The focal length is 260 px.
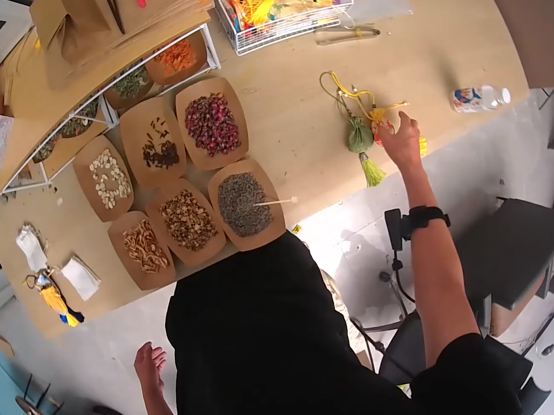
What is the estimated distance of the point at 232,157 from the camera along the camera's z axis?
0.484 metres

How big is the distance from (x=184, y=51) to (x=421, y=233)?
54.4 cm

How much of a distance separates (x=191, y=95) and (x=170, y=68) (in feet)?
0.247

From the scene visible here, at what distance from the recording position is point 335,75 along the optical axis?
498 millimetres

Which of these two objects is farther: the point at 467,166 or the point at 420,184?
the point at 467,166

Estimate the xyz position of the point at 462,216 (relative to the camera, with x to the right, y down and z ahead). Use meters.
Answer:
(1.505, 0.083, 1.736)

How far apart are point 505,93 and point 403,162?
0.344m

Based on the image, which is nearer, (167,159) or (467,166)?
(167,159)

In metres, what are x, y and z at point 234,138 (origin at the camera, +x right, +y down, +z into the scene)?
(-0.084, -0.135, 0.493)

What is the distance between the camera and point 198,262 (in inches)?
20.29

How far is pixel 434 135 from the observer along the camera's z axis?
558 millimetres

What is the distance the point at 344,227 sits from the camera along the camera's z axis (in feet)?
7.832

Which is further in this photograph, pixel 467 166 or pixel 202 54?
pixel 467 166

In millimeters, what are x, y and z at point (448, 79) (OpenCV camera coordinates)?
(469, -354, 540)

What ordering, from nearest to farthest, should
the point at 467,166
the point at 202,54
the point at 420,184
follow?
1. the point at 420,184
2. the point at 202,54
3. the point at 467,166

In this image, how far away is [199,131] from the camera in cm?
47.4

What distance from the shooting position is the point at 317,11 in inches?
15.80

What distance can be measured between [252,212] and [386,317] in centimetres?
161.3

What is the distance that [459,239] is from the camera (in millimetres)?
1807

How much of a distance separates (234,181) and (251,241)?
0.126m

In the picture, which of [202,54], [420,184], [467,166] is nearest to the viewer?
[420,184]

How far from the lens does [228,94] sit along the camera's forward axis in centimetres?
46.9

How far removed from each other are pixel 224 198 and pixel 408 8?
67.8cm
